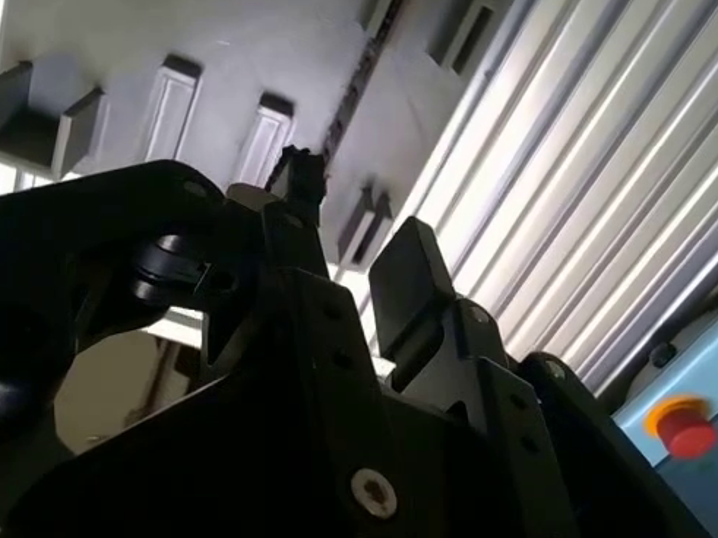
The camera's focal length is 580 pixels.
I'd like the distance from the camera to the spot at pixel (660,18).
0.269 metres
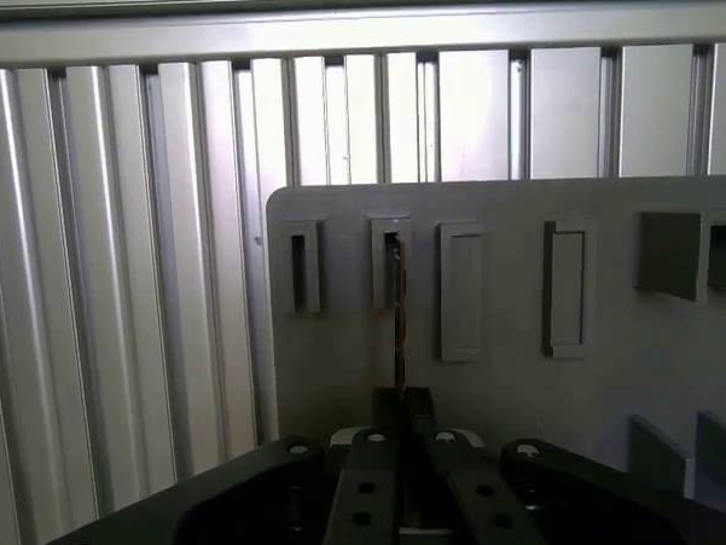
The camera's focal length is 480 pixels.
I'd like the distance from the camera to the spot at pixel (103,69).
0.204 metres
